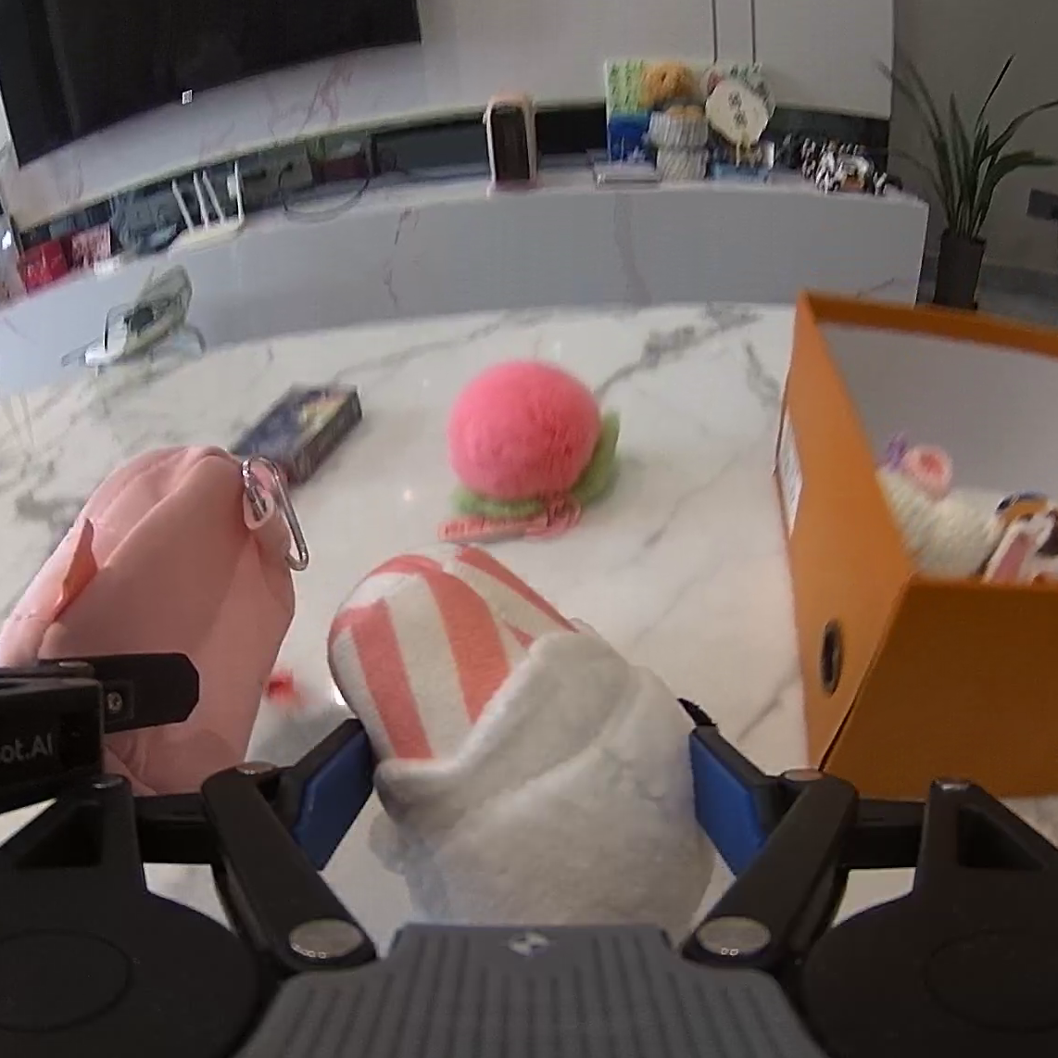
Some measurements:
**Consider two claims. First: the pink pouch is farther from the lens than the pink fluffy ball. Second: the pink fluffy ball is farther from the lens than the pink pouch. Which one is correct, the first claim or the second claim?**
The second claim.

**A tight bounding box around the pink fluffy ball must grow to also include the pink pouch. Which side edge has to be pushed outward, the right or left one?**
Left.

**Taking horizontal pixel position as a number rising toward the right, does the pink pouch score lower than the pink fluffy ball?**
Yes.

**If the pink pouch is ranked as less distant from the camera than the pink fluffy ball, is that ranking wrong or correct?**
Correct.

